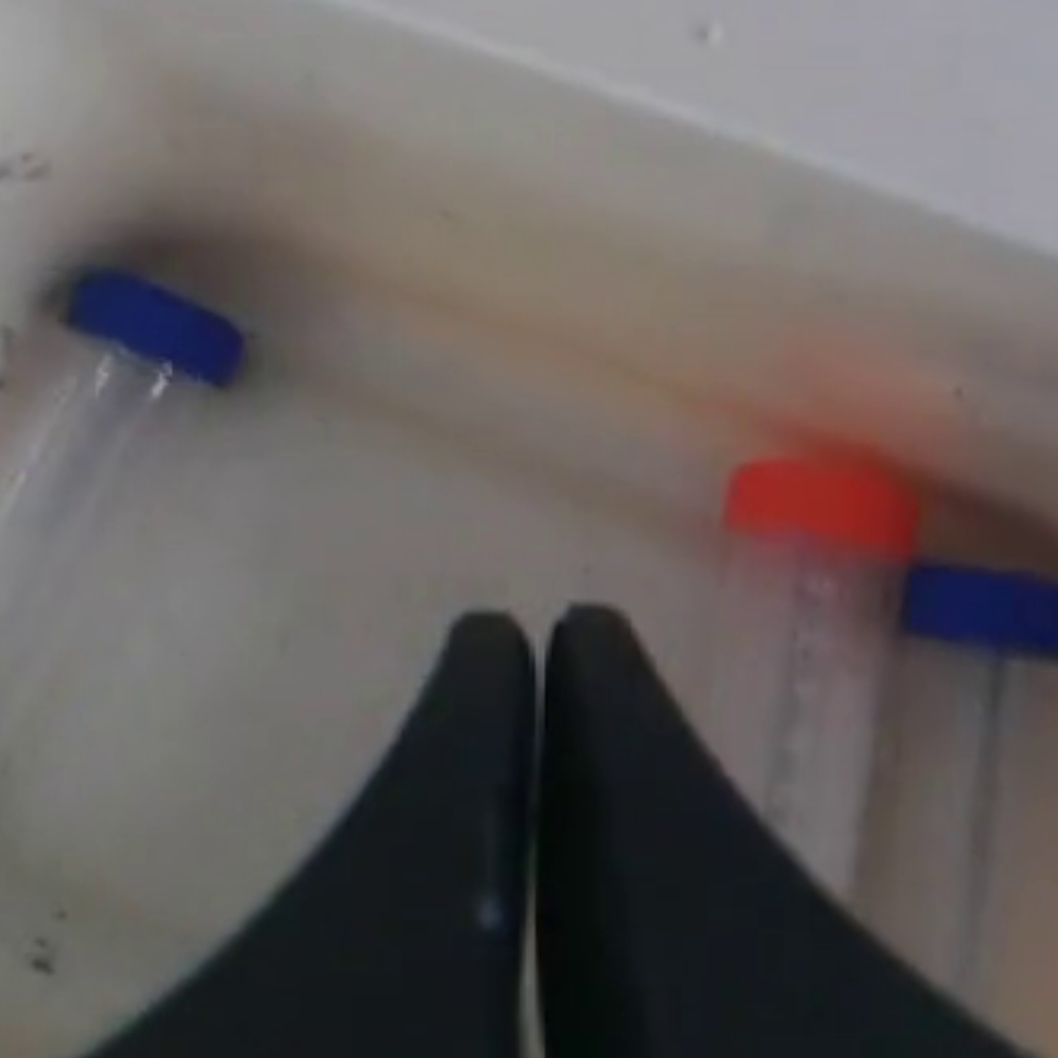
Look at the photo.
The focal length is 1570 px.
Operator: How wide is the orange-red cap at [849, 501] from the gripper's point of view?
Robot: 1.5 centimeters
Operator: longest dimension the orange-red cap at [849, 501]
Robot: 3.5 centimeters
